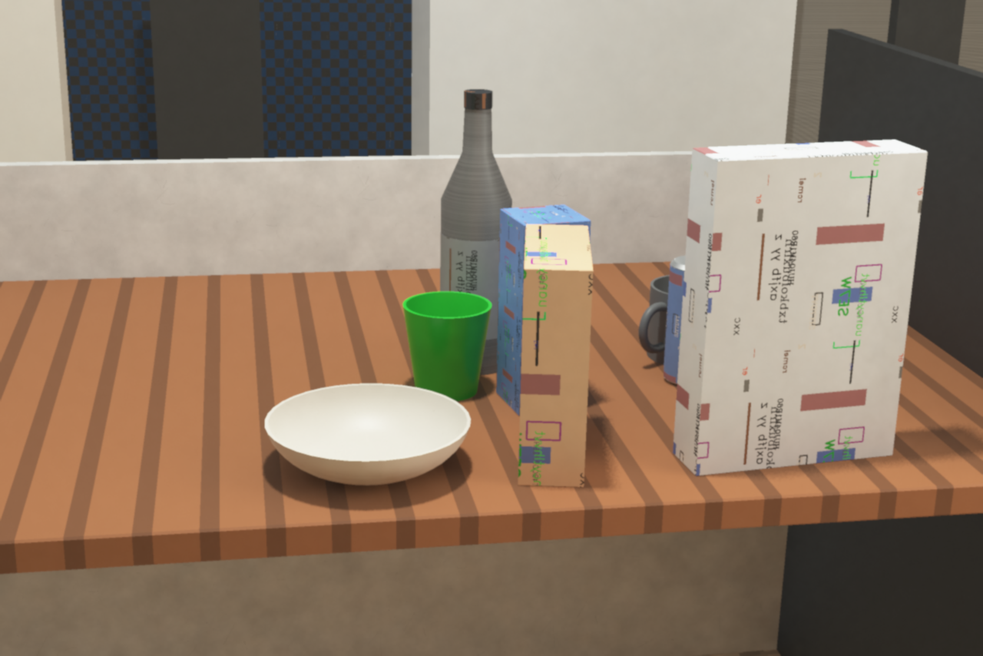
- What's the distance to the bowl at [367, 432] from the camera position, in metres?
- 1.40 meters
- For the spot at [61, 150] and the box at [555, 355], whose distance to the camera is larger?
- the spot at [61, 150]
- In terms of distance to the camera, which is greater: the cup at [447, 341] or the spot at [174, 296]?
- the spot at [174, 296]
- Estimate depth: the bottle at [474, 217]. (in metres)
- 1.52 meters
